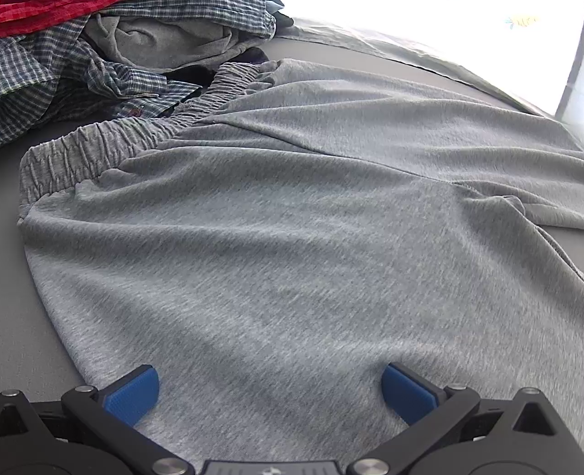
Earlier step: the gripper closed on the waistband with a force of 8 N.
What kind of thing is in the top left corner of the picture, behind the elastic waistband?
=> a pile of crumpled clothes
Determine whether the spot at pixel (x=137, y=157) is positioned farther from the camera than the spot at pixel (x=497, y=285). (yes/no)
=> yes
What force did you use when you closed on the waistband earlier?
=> I closed on the waistband with a force of 8 N.
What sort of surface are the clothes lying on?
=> They are lying on a plain grey surface.
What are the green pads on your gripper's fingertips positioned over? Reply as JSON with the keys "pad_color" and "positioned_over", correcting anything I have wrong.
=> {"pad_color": "blue", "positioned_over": "grey fabric"}
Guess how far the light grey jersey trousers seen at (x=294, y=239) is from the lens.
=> 0.202m
